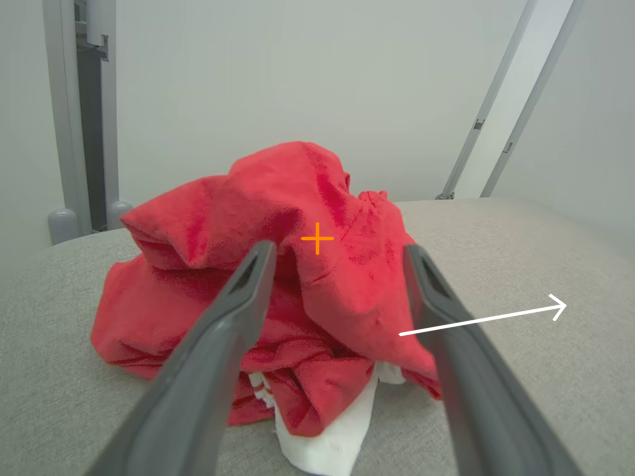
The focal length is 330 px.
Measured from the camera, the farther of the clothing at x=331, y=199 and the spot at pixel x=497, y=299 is the spot at pixel x=497, y=299.
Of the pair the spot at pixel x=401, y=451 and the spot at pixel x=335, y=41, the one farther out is the spot at pixel x=335, y=41.
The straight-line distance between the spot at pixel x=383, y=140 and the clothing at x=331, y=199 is 78.3 cm.
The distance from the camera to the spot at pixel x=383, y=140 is 87.5 cm.
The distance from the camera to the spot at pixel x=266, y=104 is 63.5 cm.
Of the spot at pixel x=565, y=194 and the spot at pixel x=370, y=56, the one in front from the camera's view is the spot at pixel x=370, y=56.
